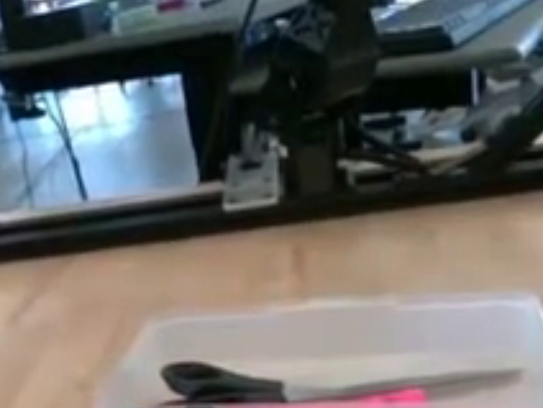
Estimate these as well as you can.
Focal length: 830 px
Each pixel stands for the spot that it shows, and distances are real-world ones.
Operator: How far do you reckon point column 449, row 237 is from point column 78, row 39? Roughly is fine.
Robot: 80 centimetres
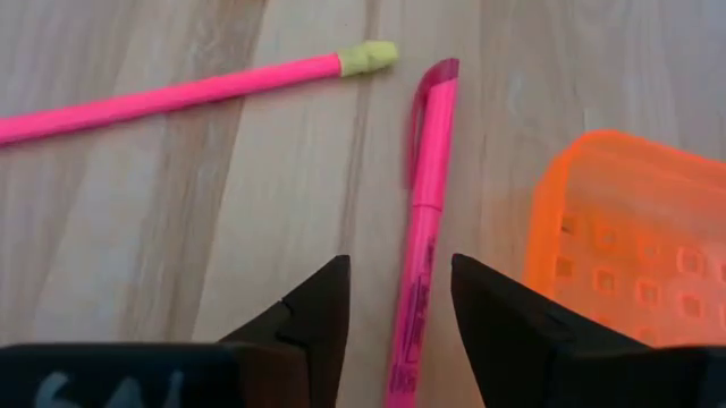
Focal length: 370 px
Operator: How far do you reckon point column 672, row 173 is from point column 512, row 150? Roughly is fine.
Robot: 6 centimetres
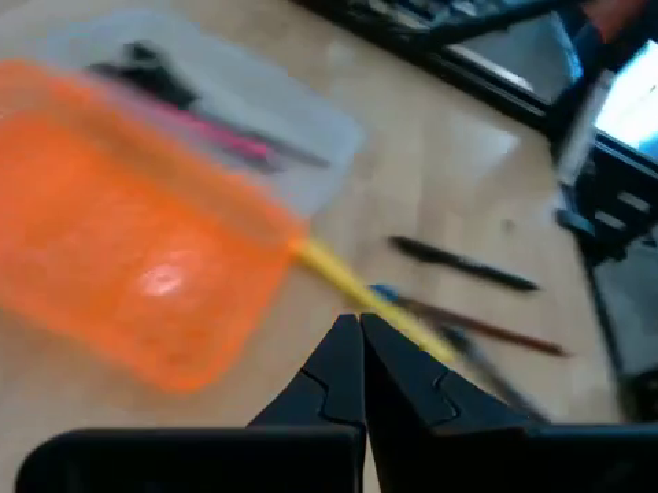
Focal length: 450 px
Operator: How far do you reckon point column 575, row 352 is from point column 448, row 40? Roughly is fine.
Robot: 43 centimetres
